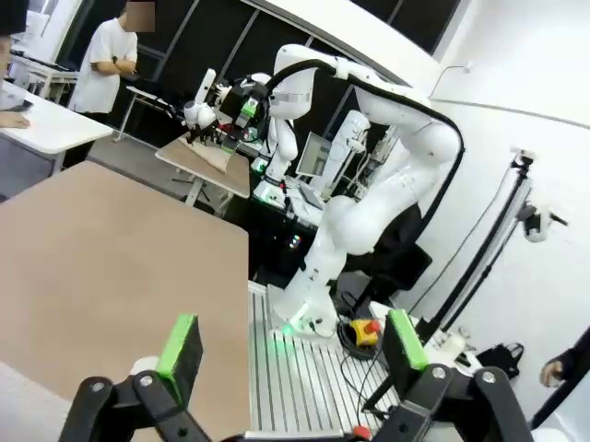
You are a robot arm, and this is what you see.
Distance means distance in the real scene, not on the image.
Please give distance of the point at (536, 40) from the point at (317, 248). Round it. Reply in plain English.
Somewhere around 12 feet.
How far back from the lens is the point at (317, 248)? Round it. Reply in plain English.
Depth: 3 feet.
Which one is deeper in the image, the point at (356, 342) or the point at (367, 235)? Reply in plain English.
I think the point at (356, 342).
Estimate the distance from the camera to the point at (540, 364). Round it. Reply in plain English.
The camera is 5 feet from the point at (540, 364).
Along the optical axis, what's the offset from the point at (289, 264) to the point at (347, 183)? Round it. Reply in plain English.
The point at (347, 183) sits 5 feet further back.
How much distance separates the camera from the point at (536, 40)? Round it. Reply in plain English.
Approximately 8 feet.
